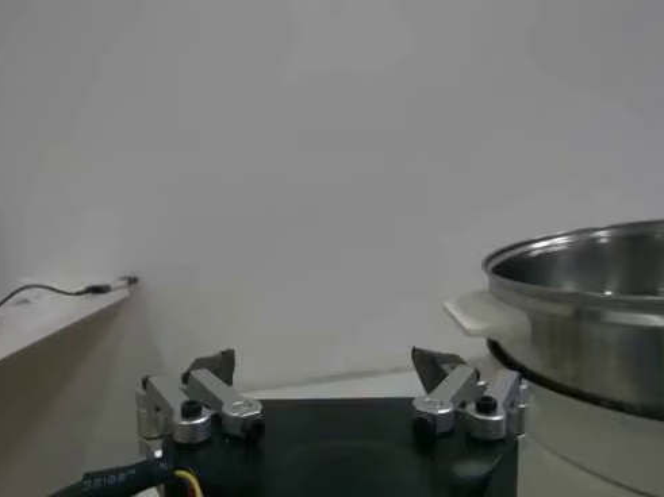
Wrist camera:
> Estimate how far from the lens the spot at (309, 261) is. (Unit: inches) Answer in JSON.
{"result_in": 28.1}
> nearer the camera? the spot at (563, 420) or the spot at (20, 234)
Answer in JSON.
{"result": "spot at (563, 420)"}
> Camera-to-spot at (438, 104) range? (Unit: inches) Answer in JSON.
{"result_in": 26.8}
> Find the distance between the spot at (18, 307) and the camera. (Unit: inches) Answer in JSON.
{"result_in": 25.1}
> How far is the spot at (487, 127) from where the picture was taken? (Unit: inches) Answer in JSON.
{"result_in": 26.9}
